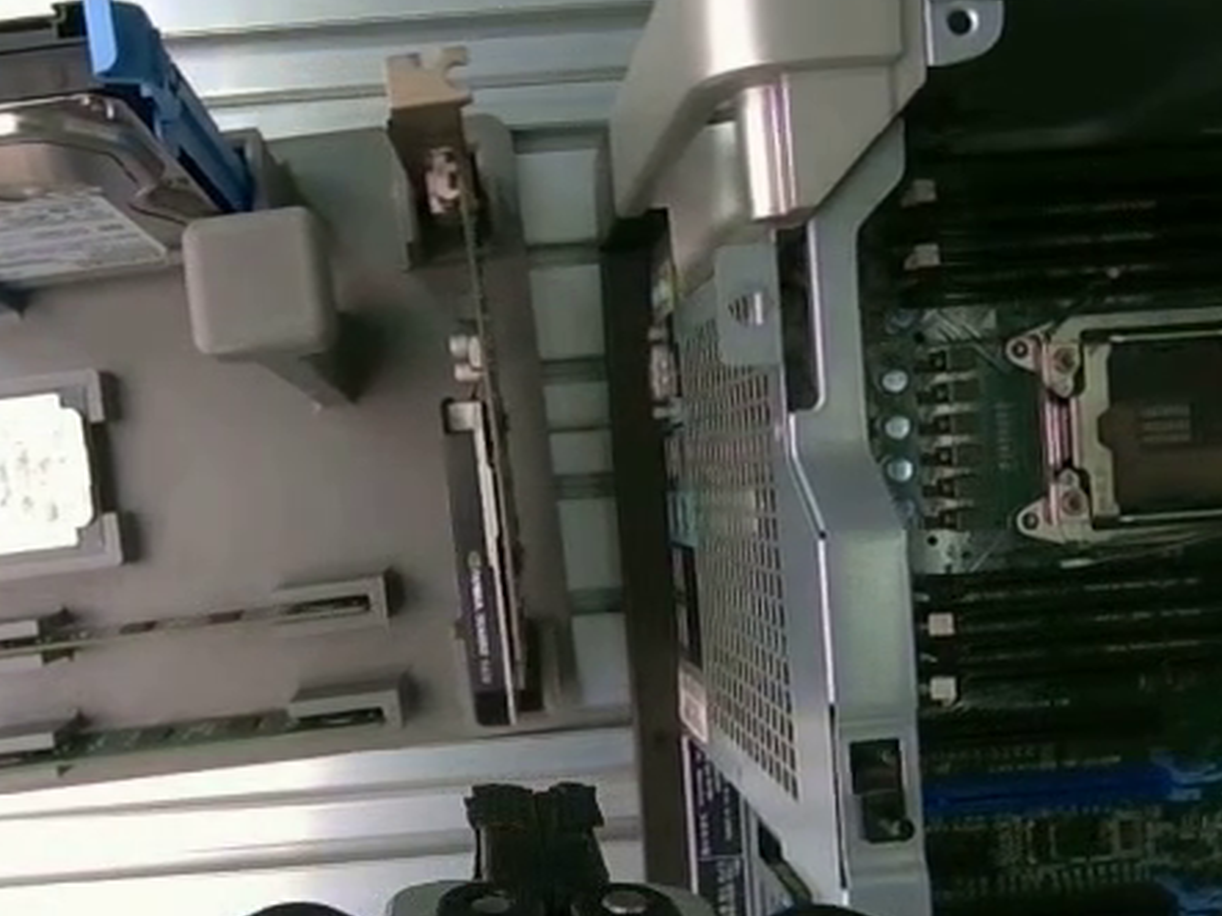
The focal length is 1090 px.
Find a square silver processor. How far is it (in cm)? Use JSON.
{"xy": [1165, 404], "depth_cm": 35.1}
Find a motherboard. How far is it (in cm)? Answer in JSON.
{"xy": [1118, 335], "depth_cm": 34.9}
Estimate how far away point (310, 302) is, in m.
0.226
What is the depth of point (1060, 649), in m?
0.354
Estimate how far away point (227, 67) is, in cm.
36.9
